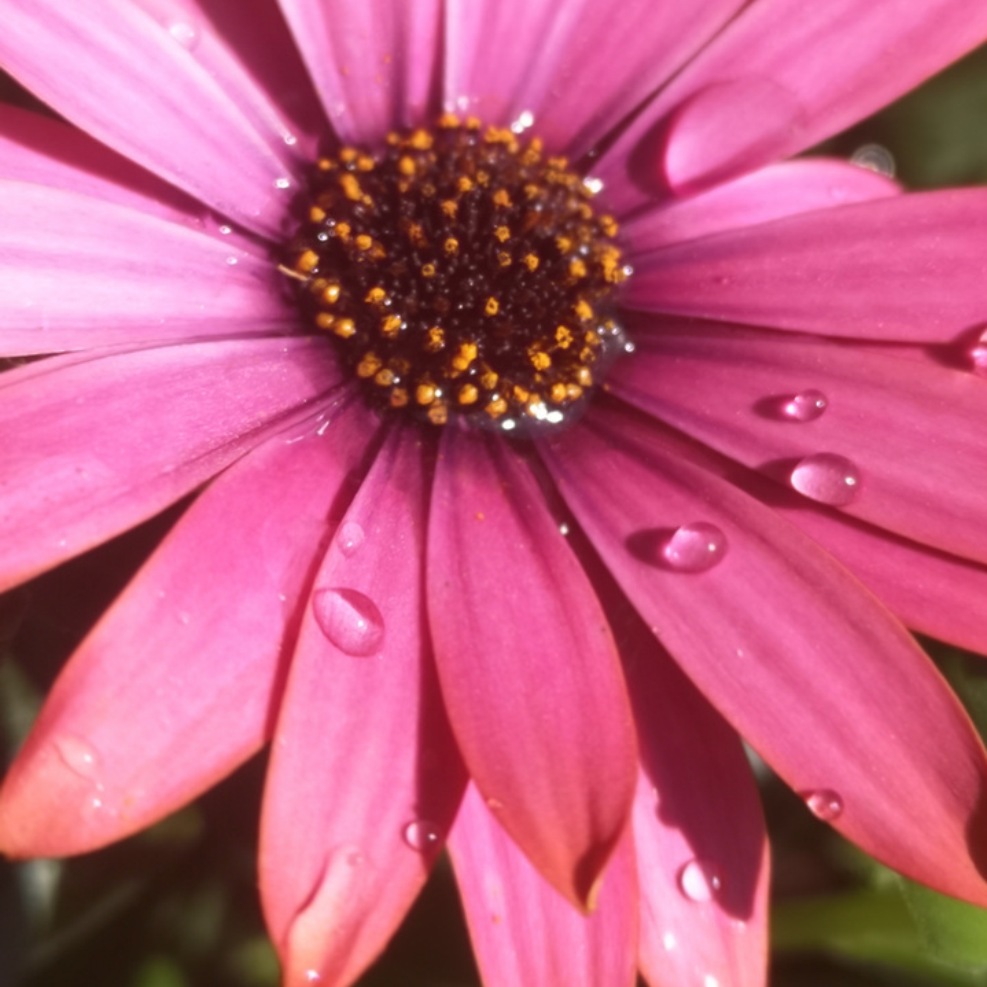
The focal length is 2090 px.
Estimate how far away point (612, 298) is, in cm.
9.6
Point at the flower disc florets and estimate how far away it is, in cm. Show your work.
Pixel: (460, 273)
Edge pixels: (309, 181), (606, 363)
Apparent span = sqrt((606 - 309)^2 + (363 - 181)^2) = 348 px
Actual span: about 1.6 cm
Depth = focal length * actual span / apparent span = 2090 * 1.6 / 348 = 9.6 cm
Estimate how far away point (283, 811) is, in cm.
7.0
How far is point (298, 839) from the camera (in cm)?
7.0
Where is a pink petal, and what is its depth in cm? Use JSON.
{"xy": [357, 746], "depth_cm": 7.2}
